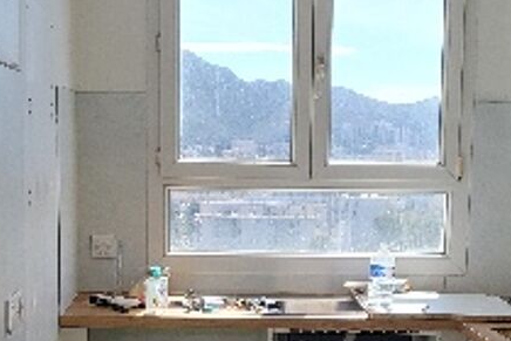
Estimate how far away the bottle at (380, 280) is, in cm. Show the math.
Edges: (384, 253), (381, 307)
True size ~ 20.0 cm
Apparent size = sqrt((384 - 381)**2 + (307 - 253)**2) = 54 px
Focal length ~ 1170 px
Distance from the camera = focal length * true size / apparent size = 1170 * 20.0 / 54 = 433.3 cm
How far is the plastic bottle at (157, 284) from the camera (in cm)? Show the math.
Edges: (156, 264), (156, 311)
True size ~ 16.4 cm
Apparent size = 311 - 264 = 47 px
Distance from the camera = focal length * true size / apparent size = 1170 * 16.4 / 47 = 408.3 cm
